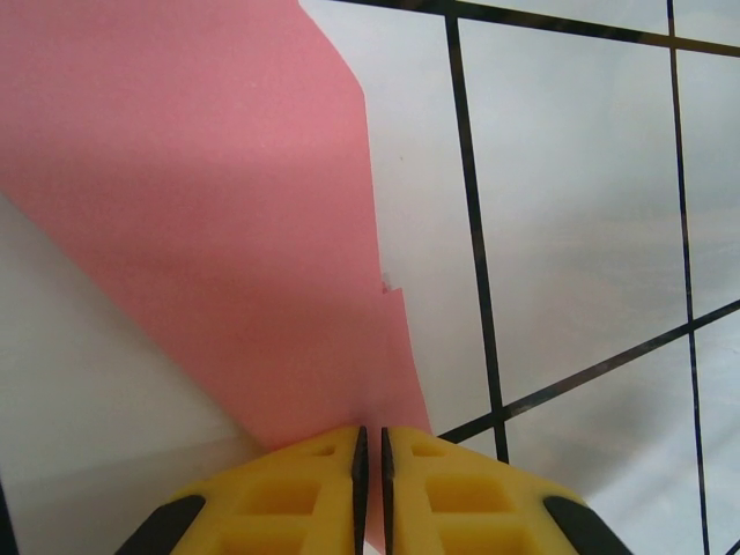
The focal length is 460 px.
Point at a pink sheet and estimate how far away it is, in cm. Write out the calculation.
Position in the image: (183, 138)
Opposite edges: (60, 246), (371, 184)
Apparent size = √((371 - 60)² + (246 - 184)²) = 317 px
Actual size ≈ 5.5 cm
Distance = focal length · actual size / apparent size = 460 · 5.5 / 317 = 8.0 cm
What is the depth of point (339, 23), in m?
0.092
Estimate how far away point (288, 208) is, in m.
0.085
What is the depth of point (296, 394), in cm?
8.7
